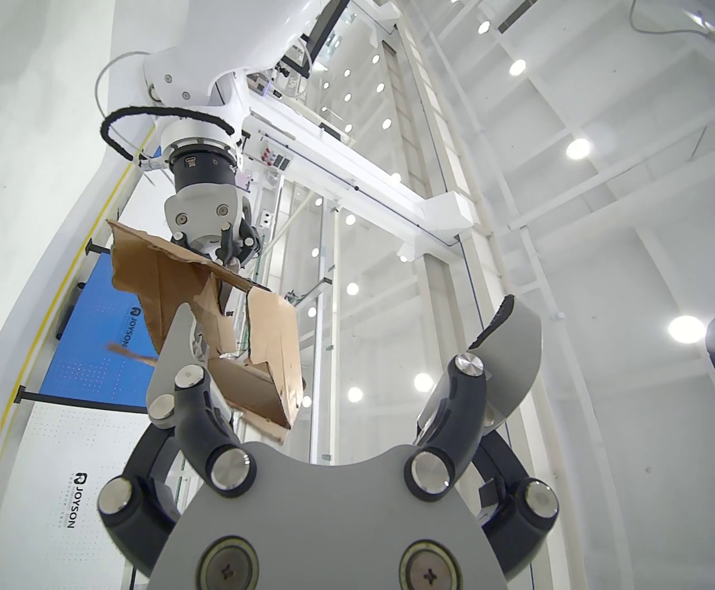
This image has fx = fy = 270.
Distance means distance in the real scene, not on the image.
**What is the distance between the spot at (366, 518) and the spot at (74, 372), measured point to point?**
2.83m

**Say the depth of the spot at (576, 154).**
3.00m

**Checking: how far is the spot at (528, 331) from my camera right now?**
0.09m

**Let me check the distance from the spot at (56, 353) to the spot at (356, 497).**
2.87m

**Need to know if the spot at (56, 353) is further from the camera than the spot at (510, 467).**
yes

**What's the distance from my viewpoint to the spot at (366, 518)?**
0.05m

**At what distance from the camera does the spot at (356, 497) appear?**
0.05m

